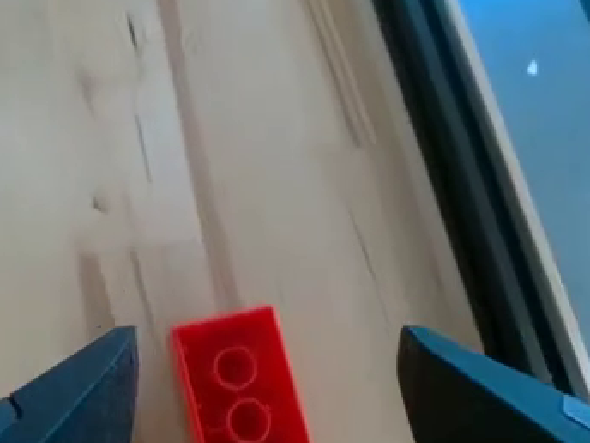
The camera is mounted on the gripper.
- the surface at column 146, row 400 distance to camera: 0.168 m
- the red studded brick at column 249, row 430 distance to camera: 0.156 m
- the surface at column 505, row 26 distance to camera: 1.382 m
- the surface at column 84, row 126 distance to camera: 0.194 m
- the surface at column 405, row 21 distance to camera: 0.246 m
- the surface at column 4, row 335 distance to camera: 0.161 m
